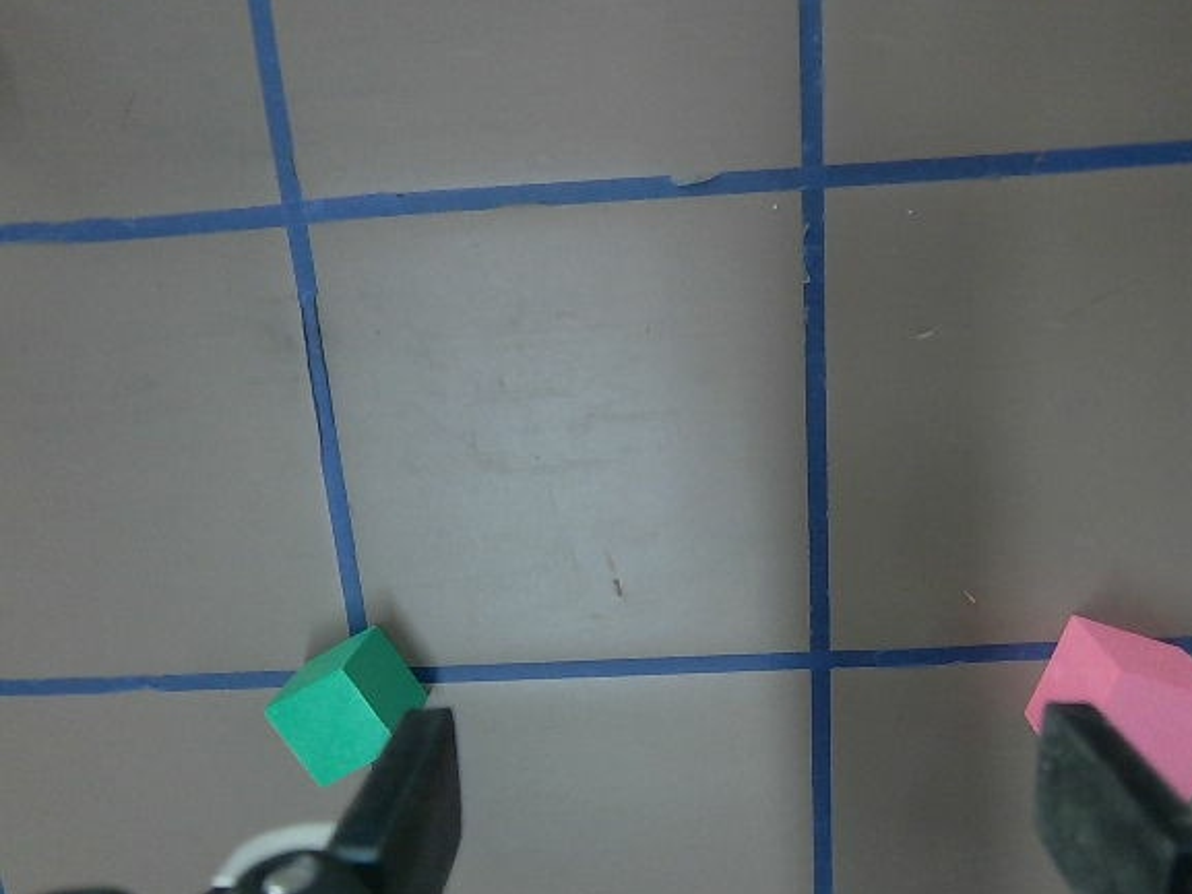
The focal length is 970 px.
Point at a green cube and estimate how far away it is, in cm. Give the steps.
Location: (337, 715)
Endpoints: (292, 749), (403, 663)
Size in the image = √((403 - 292)² + (749 - 663)²) = 140 px
Real size ≈ 6.5 cm
Depth = focal length · real size / size in the image = 970 · 6.5 / 140 = 45.0 cm
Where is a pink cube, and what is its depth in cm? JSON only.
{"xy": [1159, 696], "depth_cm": 42.9}
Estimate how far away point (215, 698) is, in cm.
51.8
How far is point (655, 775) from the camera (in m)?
0.520
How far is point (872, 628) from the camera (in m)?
0.492
